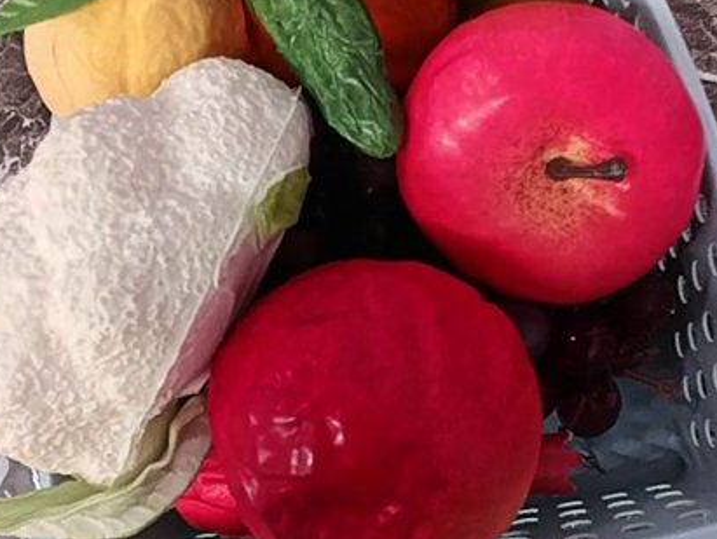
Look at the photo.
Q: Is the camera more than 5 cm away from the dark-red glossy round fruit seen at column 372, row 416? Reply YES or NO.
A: YES
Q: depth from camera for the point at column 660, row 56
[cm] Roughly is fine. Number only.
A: 12
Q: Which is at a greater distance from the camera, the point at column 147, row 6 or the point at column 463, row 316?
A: point at column 147, row 6
